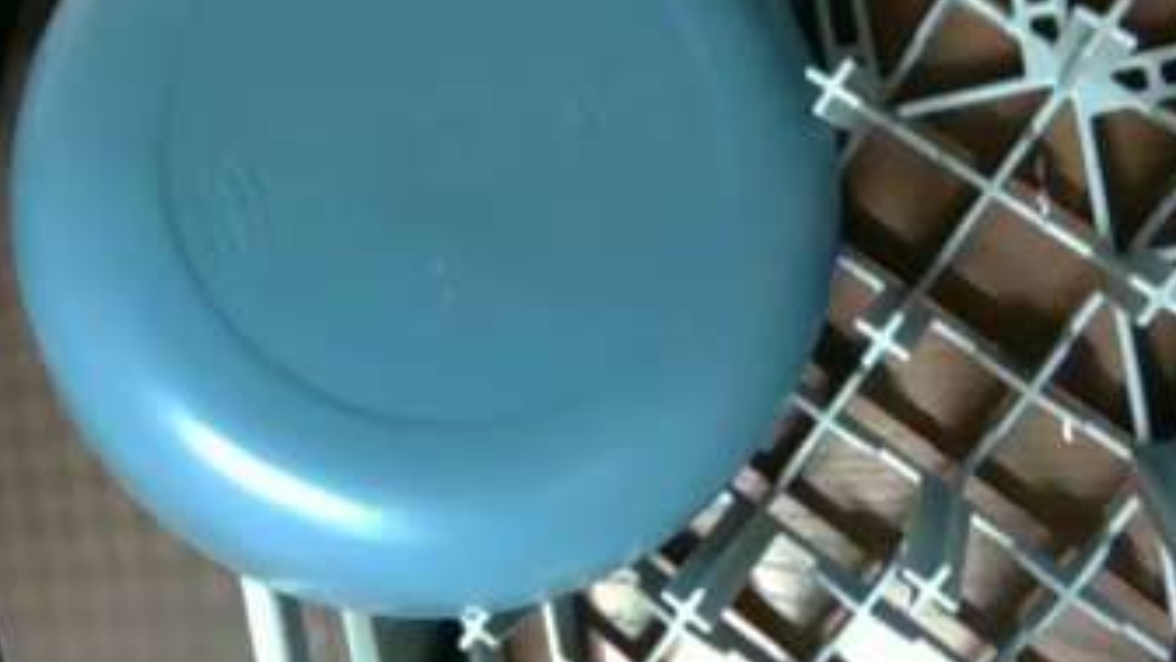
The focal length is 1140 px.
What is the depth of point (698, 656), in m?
0.35
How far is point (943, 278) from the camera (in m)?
0.32
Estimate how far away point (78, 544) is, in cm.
42.3
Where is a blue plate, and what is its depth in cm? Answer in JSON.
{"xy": [432, 176], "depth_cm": 24.0}
